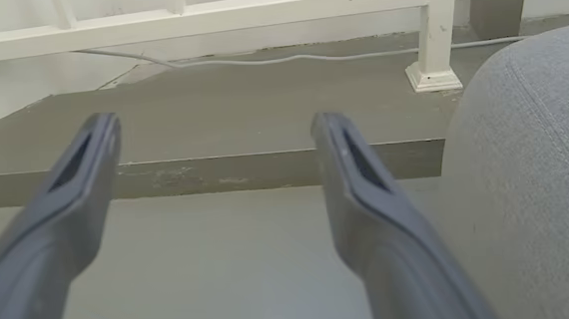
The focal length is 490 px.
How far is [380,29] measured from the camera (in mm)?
952

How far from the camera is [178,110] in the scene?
2.783 ft

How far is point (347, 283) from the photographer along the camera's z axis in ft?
2.14

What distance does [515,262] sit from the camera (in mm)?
370

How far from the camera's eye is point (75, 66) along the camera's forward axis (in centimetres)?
94.5

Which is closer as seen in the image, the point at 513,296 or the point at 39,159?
the point at 513,296

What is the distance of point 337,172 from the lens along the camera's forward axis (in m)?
0.09

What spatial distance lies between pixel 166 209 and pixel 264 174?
6.45 inches

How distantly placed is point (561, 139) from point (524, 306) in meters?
0.11

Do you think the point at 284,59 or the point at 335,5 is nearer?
the point at 335,5

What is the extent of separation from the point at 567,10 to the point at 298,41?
47.5 centimetres

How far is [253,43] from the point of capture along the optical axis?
0.97 meters

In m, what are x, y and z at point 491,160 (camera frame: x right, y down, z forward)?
(0.158, -0.001, 0.413)

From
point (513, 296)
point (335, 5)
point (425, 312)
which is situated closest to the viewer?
point (425, 312)

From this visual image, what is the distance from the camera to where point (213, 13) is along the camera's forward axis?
72.0 cm

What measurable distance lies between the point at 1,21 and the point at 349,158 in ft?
3.05

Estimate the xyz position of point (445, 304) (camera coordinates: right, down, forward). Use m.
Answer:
(0.021, 0.019, 0.073)

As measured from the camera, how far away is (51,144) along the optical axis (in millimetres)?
811

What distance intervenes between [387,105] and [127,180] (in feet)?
1.40

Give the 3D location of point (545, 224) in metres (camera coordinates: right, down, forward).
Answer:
(0.161, 0.039, 0.343)

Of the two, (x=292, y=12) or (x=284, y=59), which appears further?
(x=284, y=59)

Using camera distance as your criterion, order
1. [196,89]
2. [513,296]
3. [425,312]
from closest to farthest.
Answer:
[425,312]
[513,296]
[196,89]
